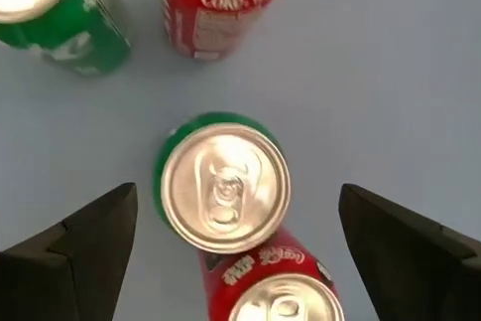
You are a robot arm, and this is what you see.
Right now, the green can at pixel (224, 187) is 2.5 cm from the gripper tips.
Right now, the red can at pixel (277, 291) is 5.7 cm from the gripper tips.
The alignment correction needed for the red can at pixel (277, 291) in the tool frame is 1.7 cm to the right and 5.3 cm down.
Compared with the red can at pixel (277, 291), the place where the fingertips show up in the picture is higher.
